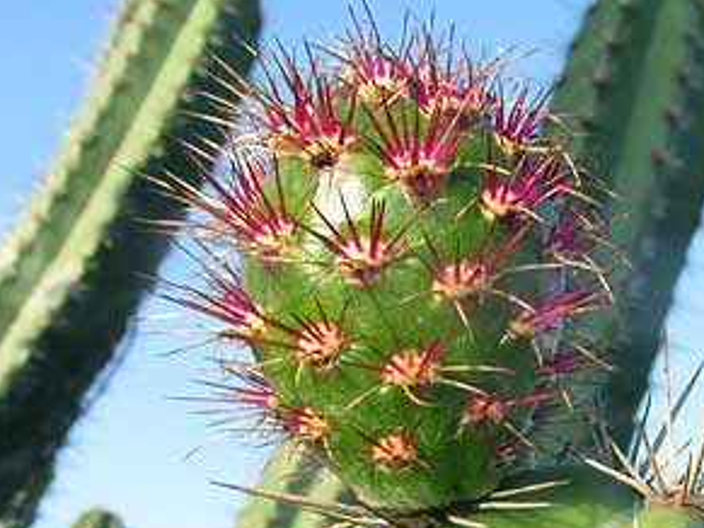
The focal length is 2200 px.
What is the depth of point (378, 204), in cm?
23.7
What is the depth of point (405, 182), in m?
0.239
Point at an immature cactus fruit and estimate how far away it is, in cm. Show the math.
Location: (395, 265)
Edges: (366, 32), (429, 507)
Size in pixels = sqrt((429 - 366)^2 + (507 - 32)^2) = 479 px
Real size: about 5.3 cm
Depth = focal length * real size / size in pixels = 2200 * 5.3 / 479 = 24.3 cm
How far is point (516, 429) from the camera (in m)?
0.256
